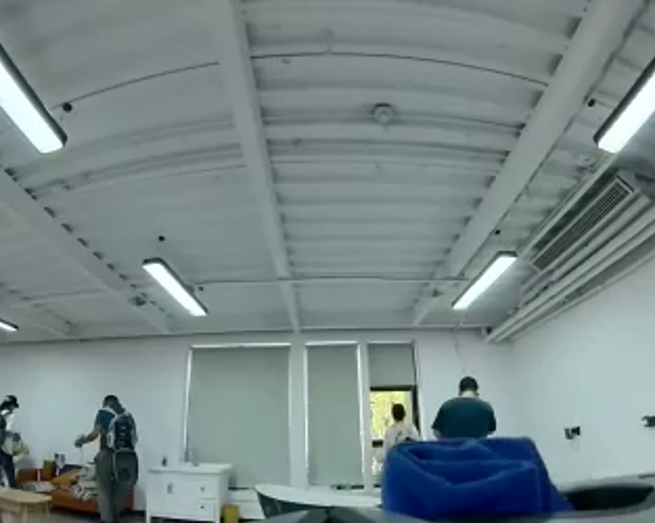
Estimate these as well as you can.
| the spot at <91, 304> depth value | 3727 millimeters |
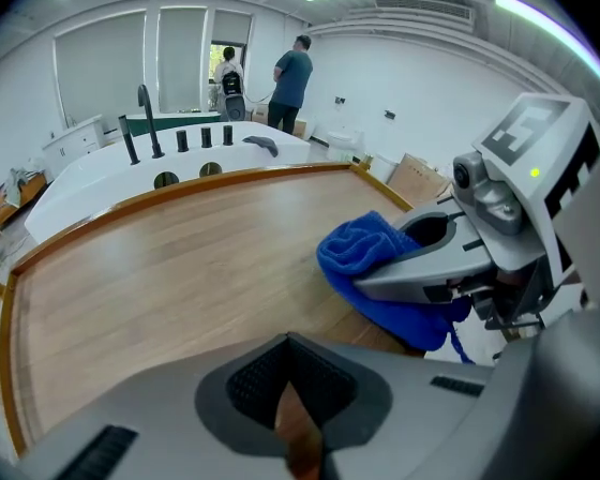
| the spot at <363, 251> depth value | 124 millimeters |
